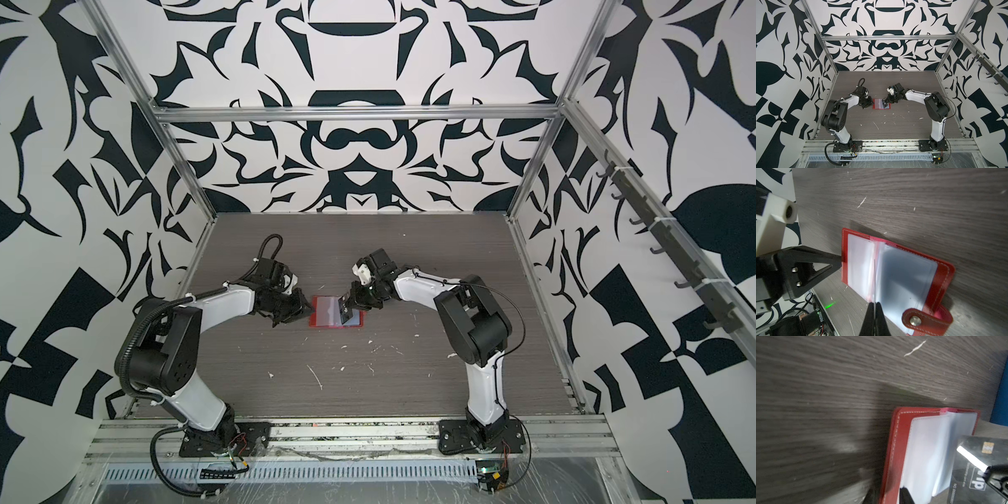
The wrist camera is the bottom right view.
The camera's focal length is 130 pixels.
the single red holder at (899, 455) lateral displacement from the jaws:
1.3 centimetres to the right
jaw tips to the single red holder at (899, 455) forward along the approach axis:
2.1 centimetres
